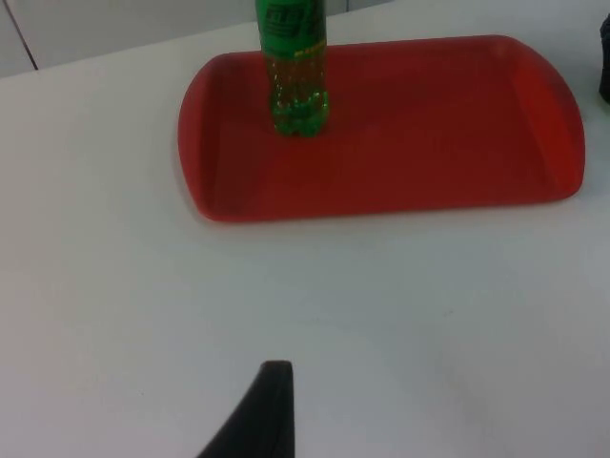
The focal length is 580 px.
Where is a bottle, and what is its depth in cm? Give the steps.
Pixel: (291, 24)
Edges: (267, 68), (324, 66)
Size in the image = sqrt((324 - 267)**2 + (68 - 66)**2) = 57 px
Physical size ~ 5.3 cm
Depth = focal length * physical size / size in the image = 580 * 5.3 / 57 = 53.9 cm
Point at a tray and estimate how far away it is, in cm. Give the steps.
Pixel: (445, 123)
Edges: (178, 140), (578, 115)
Size in the image = sqrt((578 - 178)**2 + (140 - 115)**2) = 401 px
Physical size ~ 37.9 cm
Depth = focal length * physical size / size in the image = 580 * 37.9 / 401 = 54.8 cm
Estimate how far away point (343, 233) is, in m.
0.510
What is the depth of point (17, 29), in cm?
65.2
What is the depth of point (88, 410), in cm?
41.6
